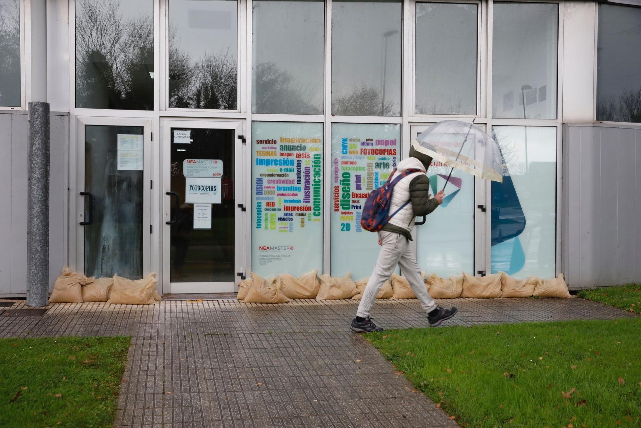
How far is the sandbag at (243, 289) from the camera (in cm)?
870.3
